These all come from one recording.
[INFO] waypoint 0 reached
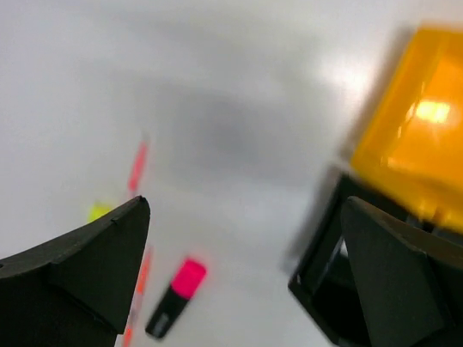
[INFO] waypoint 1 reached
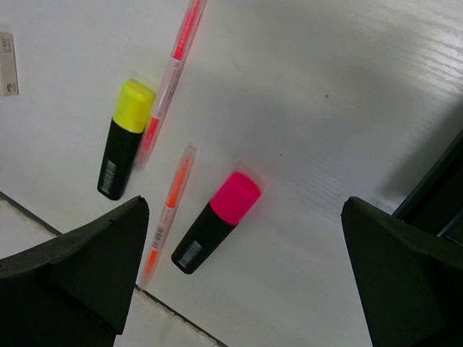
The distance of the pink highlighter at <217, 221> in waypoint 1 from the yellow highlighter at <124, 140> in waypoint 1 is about 96 mm.
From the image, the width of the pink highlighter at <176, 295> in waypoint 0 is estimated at 25 mm.
